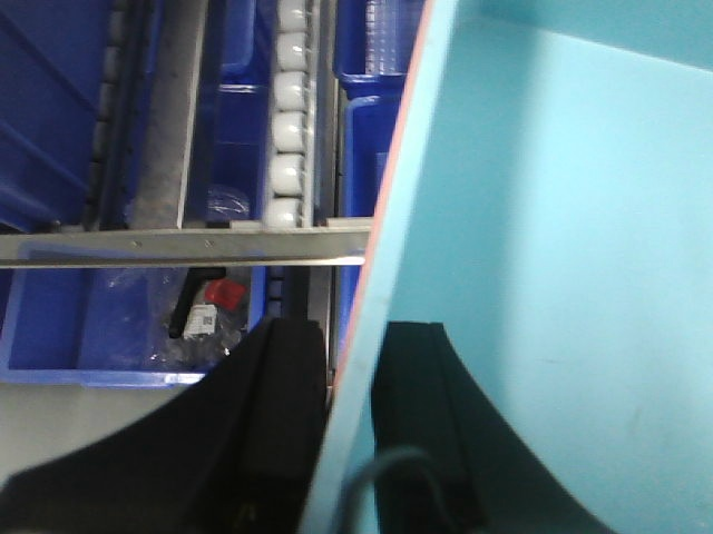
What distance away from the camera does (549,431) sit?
7.05 inches

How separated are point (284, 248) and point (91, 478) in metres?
0.360

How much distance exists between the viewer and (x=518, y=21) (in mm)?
232

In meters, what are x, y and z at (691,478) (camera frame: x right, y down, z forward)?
(0.112, 0.076, 0.179)

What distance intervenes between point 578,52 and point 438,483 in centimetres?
20.6

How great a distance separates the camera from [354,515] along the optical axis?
0.296ft

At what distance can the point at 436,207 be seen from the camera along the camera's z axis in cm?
21.0

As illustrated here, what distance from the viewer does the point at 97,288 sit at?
0.917m

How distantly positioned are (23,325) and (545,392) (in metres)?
0.912

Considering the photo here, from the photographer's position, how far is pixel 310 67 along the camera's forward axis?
0.435 m

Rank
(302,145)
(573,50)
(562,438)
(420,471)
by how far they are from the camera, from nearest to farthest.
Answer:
1. (420,471)
2. (562,438)
3. (573,50)
4. (302,145)

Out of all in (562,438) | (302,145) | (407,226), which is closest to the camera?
(407,226)

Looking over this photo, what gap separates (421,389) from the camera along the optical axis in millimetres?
92

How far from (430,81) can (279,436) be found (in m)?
0.086

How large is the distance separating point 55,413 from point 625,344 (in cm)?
103.1

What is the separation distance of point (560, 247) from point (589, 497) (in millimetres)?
84

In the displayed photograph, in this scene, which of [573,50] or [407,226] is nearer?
[407,226]

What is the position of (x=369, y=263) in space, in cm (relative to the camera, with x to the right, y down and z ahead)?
(0.5, 0.4, 11.3)

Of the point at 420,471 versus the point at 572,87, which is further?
the point at 572,87

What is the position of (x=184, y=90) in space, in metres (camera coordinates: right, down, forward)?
(-0.115, -0.110, 0.402)

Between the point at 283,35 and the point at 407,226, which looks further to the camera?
the point at 283,35

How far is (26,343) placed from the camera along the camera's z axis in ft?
2.800

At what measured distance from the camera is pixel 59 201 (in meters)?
0.435
